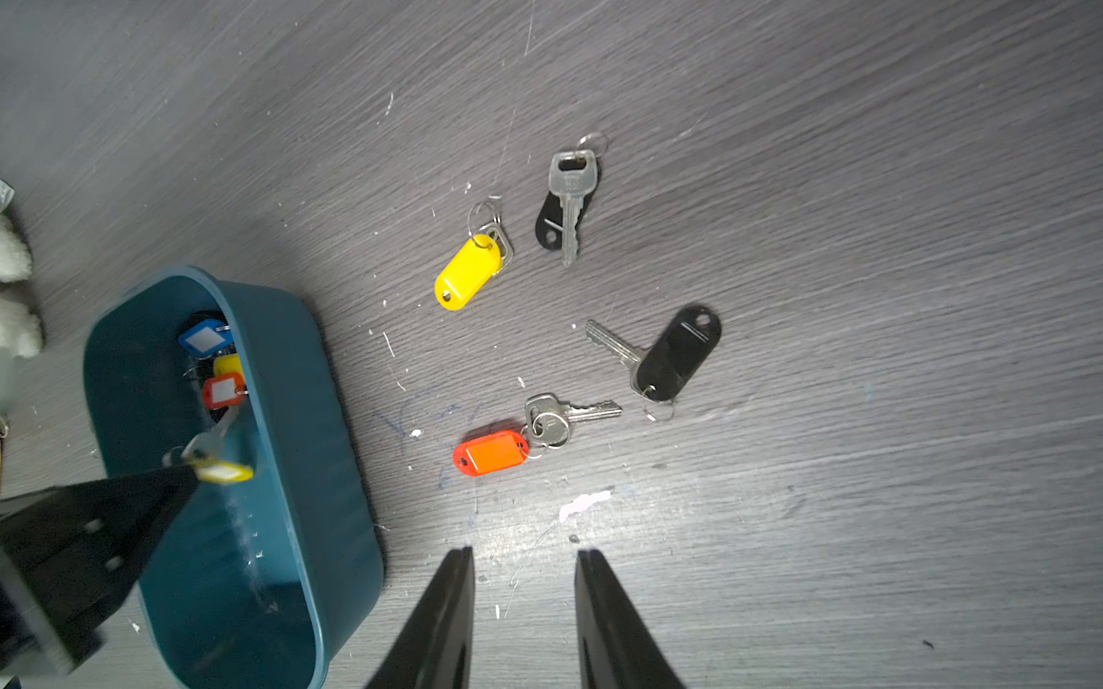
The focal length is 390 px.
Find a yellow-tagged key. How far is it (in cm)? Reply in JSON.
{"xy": [484, 254], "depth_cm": 21.6}
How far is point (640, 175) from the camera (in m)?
0.191
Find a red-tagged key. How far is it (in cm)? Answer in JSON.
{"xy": [500, 451], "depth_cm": 22.6}
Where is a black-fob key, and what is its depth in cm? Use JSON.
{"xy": [660, 367], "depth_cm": 19.3}
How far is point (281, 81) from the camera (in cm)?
26.9
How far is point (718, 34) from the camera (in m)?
0.174
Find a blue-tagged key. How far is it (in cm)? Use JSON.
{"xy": [208, 336], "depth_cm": 28.2}
